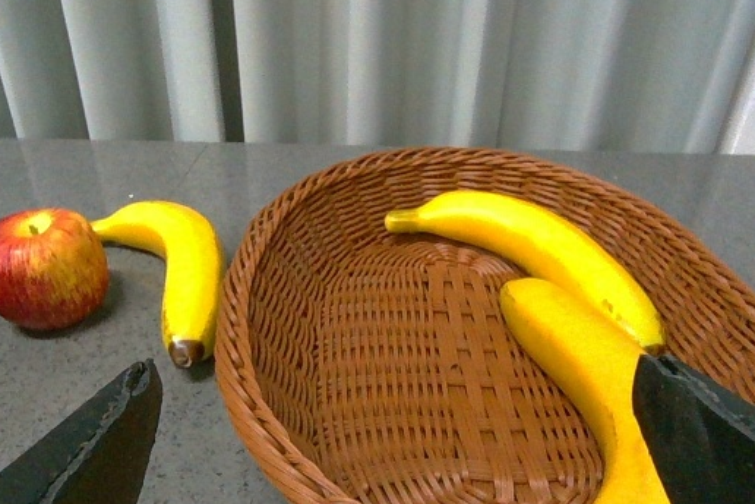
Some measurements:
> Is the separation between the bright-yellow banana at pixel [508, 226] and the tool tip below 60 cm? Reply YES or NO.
YES.
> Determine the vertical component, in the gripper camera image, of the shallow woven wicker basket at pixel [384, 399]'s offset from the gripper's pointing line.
Approximately 14.7 cm down.
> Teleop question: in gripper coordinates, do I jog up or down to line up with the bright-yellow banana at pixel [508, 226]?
Shift down.
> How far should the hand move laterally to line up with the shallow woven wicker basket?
My estimate is 1.8 cm right.
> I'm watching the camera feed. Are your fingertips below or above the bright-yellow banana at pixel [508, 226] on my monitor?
The fingertips appear below the bright-yellow banana at pixel [508, 226] in the image.
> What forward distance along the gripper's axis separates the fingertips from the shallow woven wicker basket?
14.0 cm forward.
